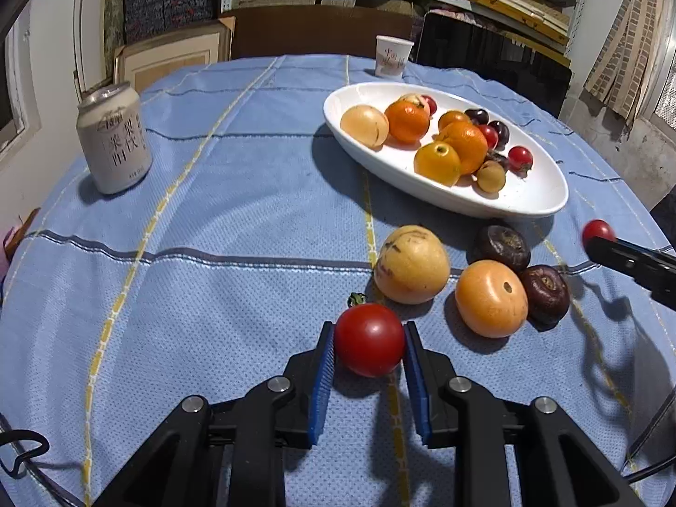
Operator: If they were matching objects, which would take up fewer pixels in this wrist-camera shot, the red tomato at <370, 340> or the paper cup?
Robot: The paper cup
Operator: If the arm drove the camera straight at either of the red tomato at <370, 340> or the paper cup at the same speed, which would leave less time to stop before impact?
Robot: The red tomato
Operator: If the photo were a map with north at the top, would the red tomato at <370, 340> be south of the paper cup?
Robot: Yes
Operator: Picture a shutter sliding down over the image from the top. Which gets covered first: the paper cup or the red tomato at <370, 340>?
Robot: The paper cup
